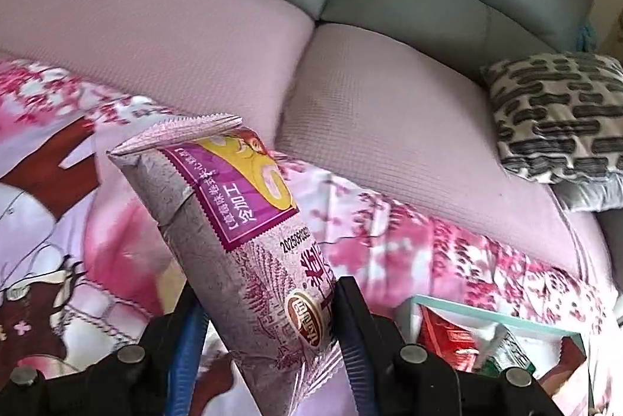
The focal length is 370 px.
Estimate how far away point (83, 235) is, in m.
0.253
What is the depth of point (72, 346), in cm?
20.7
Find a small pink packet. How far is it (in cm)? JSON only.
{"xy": [218, 198], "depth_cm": 9.8}
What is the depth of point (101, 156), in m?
0.308
